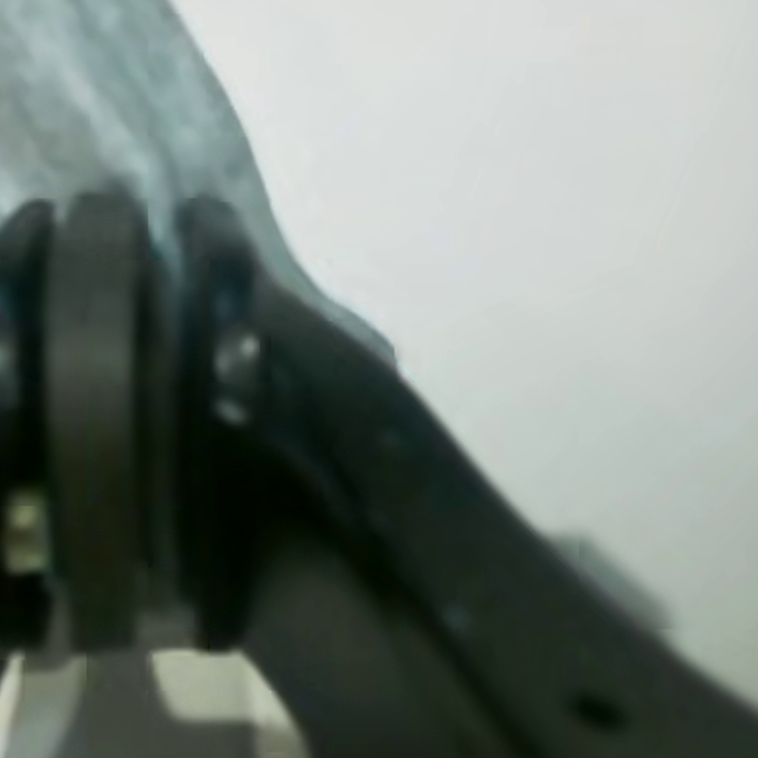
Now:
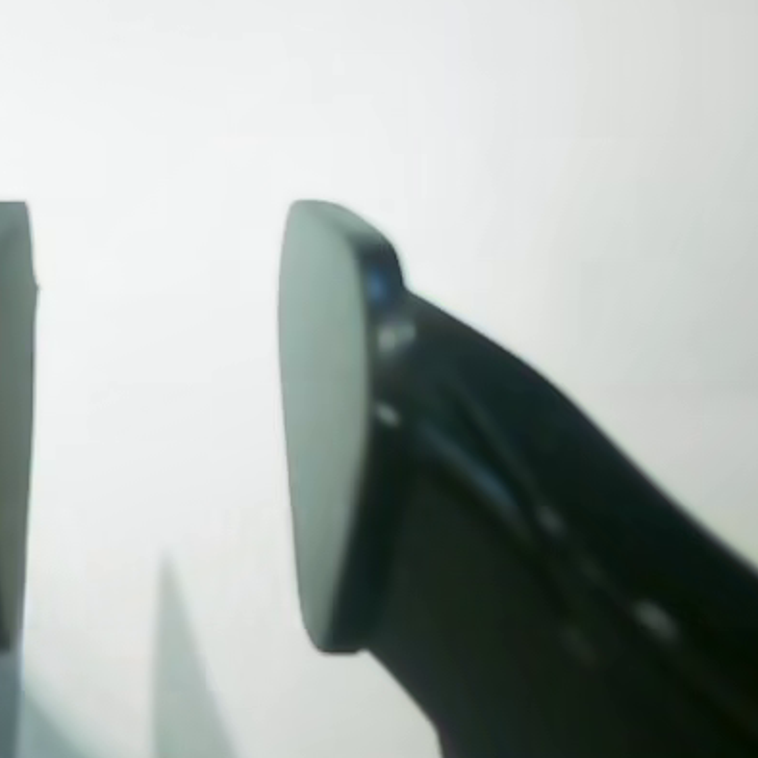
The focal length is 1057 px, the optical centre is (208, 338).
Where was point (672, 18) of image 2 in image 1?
out of view
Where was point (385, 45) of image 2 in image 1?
[303, 81]
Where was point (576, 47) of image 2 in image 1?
out of view
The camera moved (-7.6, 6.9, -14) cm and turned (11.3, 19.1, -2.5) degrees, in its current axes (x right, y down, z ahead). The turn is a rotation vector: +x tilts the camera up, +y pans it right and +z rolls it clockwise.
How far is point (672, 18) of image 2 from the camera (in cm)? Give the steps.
In image 1: out of view, so can't triangulate
Depth ~ 29.8 cm
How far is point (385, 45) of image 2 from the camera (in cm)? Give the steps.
In image 1: (303, 81)
Lens distortion: small
Without the rotation = (303, 81) rotated by (-11.3, -19.1, 2.5) degrees = (-47, 289)
Shift in x = -47 - 385 = -432 px
Pixels from centre = -47 - 208 = -255 px
Depth = (focal length * move right - pixels from centre * move ahead) / shift = (1057 * (-7.6) - (-255) * (-14)) / (-432) = (-8033.2 - 3570) / (-432) = -11603.2 / (-432) = 26.9 cm
